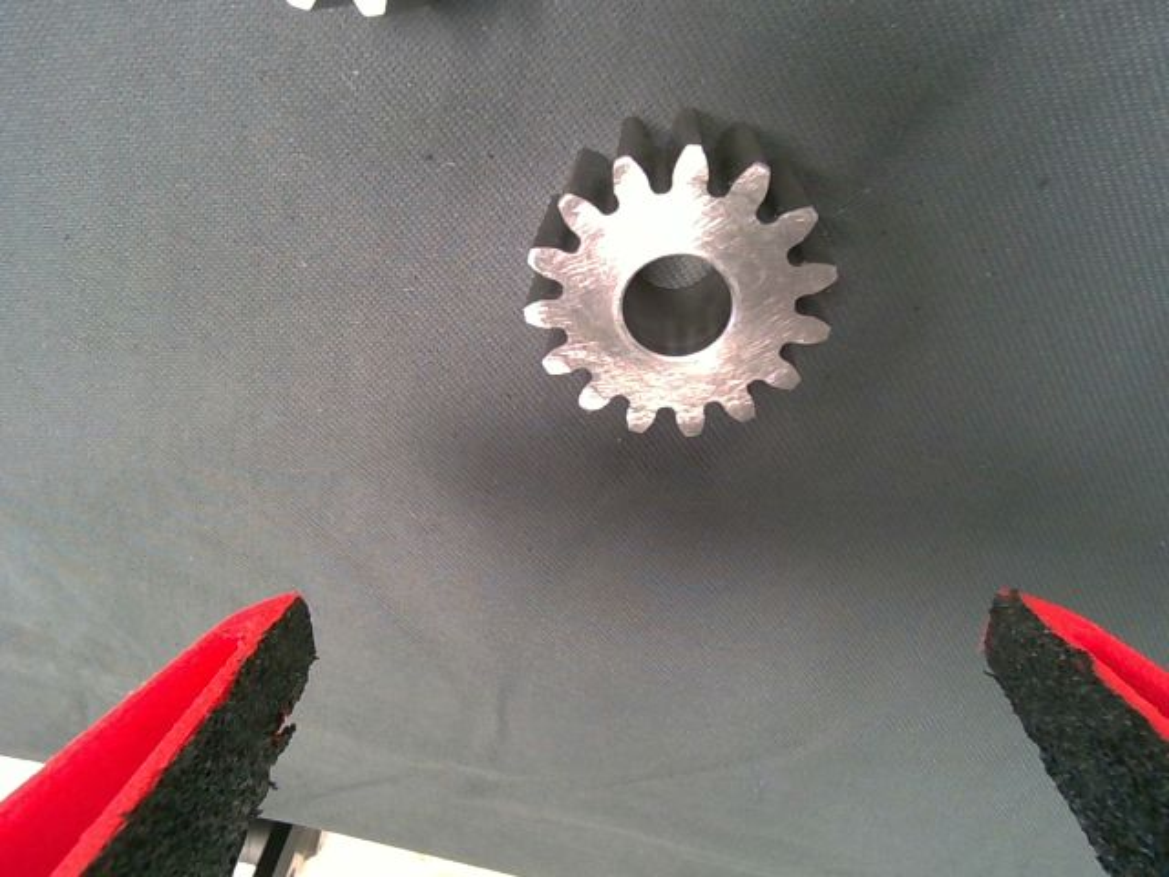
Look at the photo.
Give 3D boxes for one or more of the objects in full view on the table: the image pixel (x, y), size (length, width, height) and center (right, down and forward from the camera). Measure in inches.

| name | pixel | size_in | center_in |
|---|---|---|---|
| silver metal gear | [680, 351] | [1.6, 1.6, 1.0] | [0.5, -1.0, 4.2] |

